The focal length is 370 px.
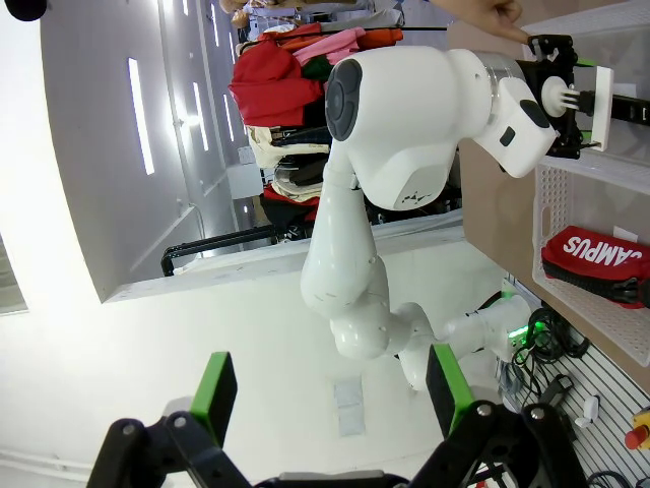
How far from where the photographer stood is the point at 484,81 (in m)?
0.273

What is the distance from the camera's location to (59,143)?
161.7 cm

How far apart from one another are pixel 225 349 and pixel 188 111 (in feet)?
10.990

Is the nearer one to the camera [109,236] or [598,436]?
[598,436]

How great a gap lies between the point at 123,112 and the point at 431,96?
2959mm

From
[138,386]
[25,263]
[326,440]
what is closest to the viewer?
[25,263]

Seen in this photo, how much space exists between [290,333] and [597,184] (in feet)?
5.845

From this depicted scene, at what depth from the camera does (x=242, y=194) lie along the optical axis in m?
5.823

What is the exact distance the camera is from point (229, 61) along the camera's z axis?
597.1cm

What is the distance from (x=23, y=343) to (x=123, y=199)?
1.308 m

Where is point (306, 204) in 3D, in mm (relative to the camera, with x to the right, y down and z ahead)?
(-124, -267, 2209)

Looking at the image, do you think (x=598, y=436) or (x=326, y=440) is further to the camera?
(x=326, y=440)

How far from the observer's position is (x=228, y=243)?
2.193 m

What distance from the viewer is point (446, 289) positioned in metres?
2.118

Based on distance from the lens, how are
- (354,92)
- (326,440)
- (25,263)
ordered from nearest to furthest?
1. (354,92)
2. (25,263)
3. (326,440)

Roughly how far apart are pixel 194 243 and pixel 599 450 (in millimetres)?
2211

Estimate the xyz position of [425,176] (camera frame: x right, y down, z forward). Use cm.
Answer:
(8.9, -6.6, 32.2)

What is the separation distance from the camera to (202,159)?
4.633m

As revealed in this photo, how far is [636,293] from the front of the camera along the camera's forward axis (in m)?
0.333

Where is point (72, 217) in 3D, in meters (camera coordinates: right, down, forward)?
(-1.421, -0.180, 1.718)

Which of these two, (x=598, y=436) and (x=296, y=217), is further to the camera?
(x=296, y=217)

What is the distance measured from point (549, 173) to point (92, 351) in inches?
98.22

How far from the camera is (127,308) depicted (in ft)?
6.237
